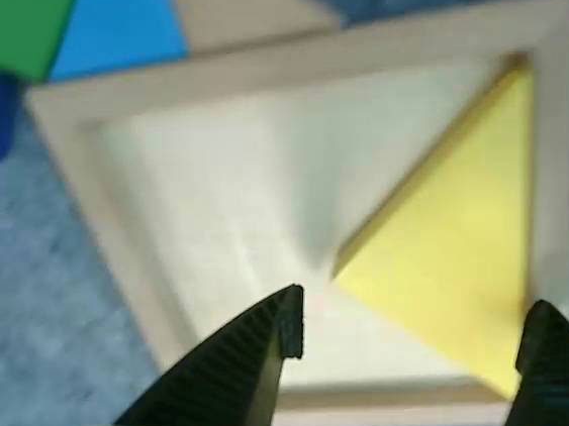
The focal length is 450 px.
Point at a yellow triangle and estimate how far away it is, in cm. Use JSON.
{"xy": [455, 259], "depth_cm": 11.5}
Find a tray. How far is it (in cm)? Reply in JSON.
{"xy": [304, 47], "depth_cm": 9.7}
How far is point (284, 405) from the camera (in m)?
0.15
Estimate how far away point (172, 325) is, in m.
0.14
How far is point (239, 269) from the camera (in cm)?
13.3
